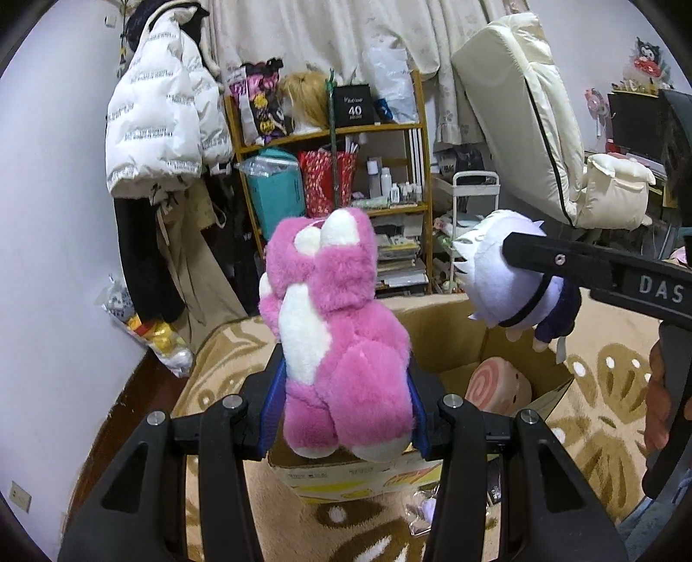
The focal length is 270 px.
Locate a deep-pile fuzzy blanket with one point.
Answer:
(606,389)

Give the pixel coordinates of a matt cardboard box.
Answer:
[450,337]

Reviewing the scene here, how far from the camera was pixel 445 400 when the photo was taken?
74 mm

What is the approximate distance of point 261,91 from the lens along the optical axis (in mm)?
702

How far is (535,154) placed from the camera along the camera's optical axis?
620 millimetres

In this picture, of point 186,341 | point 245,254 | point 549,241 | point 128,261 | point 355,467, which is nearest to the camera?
point 549,241

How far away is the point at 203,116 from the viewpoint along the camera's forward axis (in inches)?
24.07

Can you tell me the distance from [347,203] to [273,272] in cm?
89.5

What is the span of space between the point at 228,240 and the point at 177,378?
2.100 feet

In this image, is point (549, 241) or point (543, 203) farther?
point (543, 203)

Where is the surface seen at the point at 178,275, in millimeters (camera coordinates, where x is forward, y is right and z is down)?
(841, -596, -22)

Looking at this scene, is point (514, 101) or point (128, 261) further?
point (128, 261)

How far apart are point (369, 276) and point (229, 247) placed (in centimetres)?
104.7

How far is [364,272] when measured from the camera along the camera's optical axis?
0.093m

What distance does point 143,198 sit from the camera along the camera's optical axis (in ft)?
2.138

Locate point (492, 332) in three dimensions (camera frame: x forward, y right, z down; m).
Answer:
(0.280, 0.180, 0.061)

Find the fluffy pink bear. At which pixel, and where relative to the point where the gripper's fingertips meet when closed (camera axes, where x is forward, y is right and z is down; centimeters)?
[342,329], offset (-3.9, 0.0, -1.8)

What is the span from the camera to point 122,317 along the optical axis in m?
0.707

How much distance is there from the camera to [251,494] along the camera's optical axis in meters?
0.204

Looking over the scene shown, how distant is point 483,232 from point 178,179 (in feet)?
2.832
